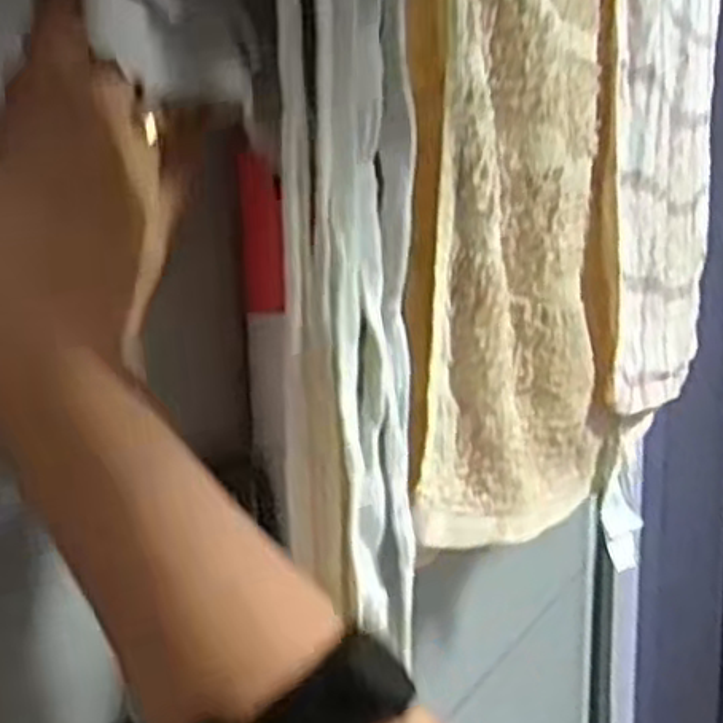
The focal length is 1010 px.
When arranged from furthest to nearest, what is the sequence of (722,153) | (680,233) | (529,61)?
1. (722,153)
2. (680,233)
3. (529,61)

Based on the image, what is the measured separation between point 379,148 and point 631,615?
5.002ft

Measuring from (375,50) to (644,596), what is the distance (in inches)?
61.95

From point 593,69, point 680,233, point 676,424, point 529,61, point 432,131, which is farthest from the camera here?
point 676,424

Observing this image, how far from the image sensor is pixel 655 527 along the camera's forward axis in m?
1.675

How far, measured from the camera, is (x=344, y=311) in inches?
11.25

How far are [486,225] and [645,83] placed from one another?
19.1 cm

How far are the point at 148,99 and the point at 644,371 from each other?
0.298 m

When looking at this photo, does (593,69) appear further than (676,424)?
No

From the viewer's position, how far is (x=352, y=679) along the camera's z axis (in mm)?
255

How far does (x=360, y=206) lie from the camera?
28.3 centimetres

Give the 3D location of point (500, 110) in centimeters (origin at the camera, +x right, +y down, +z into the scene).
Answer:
(5.1, -9.1, 35.8)

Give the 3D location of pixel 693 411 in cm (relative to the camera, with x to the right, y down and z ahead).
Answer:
(53.4, 8.1, 159.3)

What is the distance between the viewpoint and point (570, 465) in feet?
1.493

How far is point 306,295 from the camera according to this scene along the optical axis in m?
0.289

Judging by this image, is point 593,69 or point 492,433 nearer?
point 492,433

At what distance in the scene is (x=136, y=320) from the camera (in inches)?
12.69

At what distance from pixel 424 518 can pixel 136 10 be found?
0.600 ft

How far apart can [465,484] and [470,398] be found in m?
0.033

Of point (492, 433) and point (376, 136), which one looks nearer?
point (376, 136)

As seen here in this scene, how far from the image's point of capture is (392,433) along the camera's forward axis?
12.13 inches

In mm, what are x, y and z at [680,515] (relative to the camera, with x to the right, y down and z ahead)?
(527, 254, 1646)

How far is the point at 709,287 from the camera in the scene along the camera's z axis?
5.062 ft
